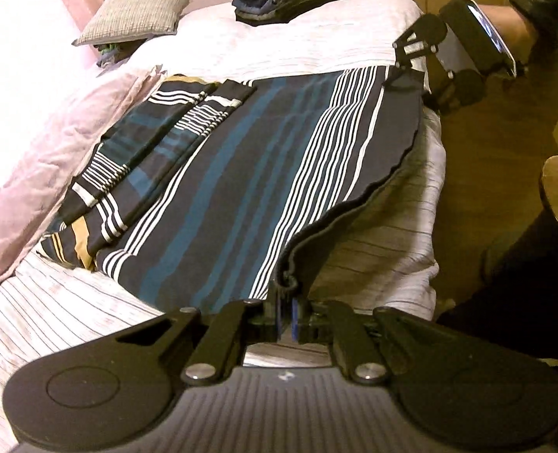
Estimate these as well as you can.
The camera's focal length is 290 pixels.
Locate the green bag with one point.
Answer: No green bag in this image
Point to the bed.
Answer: x=392, y=219
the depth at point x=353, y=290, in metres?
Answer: 0.266 m
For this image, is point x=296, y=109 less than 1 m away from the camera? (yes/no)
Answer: Yes
